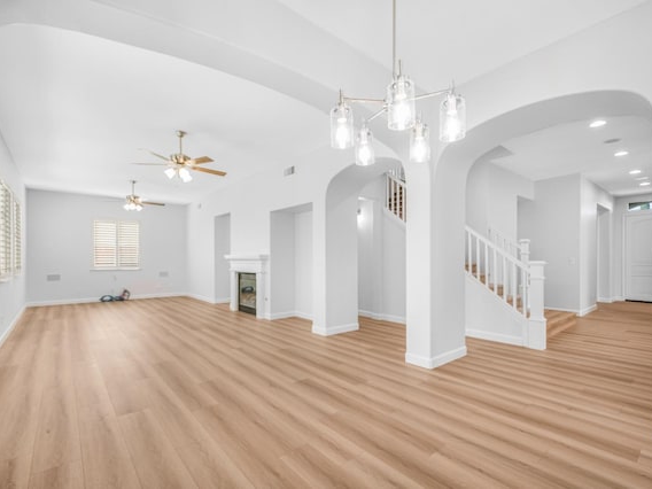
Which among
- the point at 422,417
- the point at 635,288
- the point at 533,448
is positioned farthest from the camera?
the point at 635,288

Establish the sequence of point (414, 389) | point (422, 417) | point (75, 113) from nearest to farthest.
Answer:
point (422, 417) → point (414, 389) → point (75, 113)

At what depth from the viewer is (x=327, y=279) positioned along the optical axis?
554cm

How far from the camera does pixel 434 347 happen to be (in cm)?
374

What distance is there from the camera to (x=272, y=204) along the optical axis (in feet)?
22.2

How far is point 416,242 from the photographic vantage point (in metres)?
3.85

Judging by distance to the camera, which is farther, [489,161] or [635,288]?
[635,288]

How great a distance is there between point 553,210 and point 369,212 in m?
4.43

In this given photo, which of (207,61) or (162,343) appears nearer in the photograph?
(207,61)

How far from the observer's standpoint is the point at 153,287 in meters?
10.6

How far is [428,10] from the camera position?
245 centimetres

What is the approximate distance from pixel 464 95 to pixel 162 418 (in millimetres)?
4129

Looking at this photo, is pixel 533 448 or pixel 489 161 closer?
pixel 533 448

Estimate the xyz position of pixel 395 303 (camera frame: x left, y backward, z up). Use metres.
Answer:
(-1.37, -6.47, -1.16)

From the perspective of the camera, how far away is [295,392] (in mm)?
3124

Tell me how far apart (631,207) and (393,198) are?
7.93 meters

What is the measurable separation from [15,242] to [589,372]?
939 cm

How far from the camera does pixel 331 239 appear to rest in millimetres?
5589

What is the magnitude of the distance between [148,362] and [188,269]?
7.42 m

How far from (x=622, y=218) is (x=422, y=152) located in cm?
1090

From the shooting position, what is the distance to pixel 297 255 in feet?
23.2

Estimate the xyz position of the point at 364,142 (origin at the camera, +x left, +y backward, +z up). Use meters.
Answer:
(-0.28, -2.42, 0.75)

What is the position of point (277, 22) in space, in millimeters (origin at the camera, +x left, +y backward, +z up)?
(363, -2458, 1658)
